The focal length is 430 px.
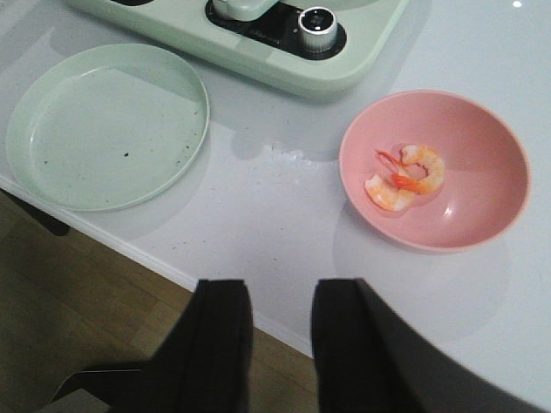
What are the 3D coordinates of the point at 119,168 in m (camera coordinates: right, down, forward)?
(-0.139, -0.034, 0.383)

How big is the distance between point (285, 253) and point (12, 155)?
0.846 ft

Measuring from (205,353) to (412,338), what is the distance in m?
0.040

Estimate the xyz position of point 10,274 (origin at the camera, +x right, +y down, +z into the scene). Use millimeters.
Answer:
(-729, 185, 1189)

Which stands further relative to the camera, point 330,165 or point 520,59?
point 520,59

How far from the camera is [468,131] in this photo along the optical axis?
34.3cm

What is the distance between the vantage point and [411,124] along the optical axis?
355mm

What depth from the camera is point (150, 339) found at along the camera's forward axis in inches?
42.91

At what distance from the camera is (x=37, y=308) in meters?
1.144

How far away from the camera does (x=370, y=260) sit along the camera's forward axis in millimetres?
344

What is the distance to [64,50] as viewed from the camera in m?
0.458

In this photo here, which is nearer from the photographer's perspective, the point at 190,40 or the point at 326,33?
the point at 326,33

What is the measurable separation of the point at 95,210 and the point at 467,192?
30.1 centimetres

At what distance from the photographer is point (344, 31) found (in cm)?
36.5

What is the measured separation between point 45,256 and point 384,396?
4.295 ft

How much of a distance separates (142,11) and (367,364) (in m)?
0.402

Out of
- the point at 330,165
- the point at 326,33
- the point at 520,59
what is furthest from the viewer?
the point at 520,59

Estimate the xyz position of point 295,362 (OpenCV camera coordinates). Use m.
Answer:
(0.049, 0.376, 1.047)

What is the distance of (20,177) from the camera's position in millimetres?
372

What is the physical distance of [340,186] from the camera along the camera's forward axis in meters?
0.374

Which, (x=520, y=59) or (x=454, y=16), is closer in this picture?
(x=520, y=59)

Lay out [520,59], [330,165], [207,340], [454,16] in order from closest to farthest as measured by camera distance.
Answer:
[207,340]
[330,165]
[520,59]
[454,16]

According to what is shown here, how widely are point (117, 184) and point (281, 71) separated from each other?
173 mm
